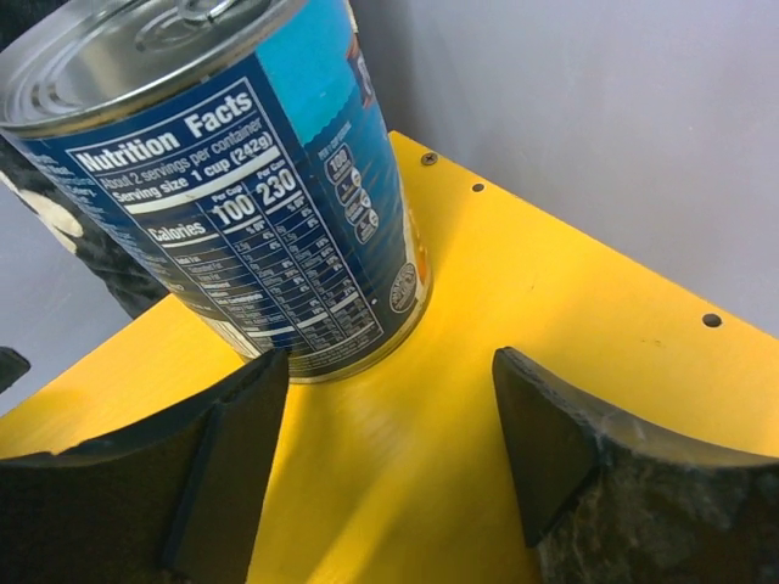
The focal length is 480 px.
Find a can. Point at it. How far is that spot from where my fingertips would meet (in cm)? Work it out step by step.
Where the fingertips would meet: pixel (391, 357), depth: about 14.9 cm
Can: pixel (212, 128), depth: about 9.1 cm
Ahead = object depth - fingertip depth = 9.1 - 14.9 = -5.8 cm
Right of the fingertips: about -3.4 cm
Down from the fingertips: about -5.1 cm
Total distance = sqrt(ahead^2 + right^2 + down^2) = sqrt((-5.8)^2 + (-3.4)^2 + (-5.1)^2) = 8.4 cm
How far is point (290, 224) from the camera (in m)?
0.113
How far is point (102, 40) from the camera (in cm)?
10.0
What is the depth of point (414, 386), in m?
0.157
